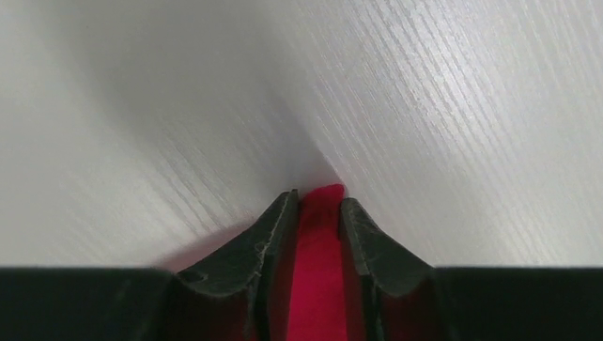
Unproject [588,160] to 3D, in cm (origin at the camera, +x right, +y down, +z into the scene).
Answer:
(11.0, -0.4, 14.8)

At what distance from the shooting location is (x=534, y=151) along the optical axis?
14.7 centimetres

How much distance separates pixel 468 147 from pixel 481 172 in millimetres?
12

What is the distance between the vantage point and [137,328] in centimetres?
3.2

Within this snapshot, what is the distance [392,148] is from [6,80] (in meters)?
0.13

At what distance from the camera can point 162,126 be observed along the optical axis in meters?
0.14

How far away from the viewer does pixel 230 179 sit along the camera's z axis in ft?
0.49

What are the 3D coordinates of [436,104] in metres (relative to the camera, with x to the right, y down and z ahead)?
(0.047, -0.023, 0.139)

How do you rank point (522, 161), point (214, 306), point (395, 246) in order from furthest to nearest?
point (522, 161) → point (395, 246) → point (214, 306)

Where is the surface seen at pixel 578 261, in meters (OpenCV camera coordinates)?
(0.119, 0.039, 0.168)

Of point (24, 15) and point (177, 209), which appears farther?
point (177, 209)

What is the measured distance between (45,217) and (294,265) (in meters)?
0.09

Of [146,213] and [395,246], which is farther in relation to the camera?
[146,213]

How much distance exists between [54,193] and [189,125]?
0.06 m

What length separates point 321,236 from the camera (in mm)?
152

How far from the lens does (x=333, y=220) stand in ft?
0.50

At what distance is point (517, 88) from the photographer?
0.450 feet

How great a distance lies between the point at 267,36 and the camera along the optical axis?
0.426 ft

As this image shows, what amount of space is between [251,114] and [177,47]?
3.1 centimetres

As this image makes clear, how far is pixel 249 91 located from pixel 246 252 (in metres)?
0.06

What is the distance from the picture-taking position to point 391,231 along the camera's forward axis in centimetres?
16.0

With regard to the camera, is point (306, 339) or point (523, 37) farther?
point (306, 339)

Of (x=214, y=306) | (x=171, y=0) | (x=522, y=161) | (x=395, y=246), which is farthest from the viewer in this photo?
(x=522, y=161)
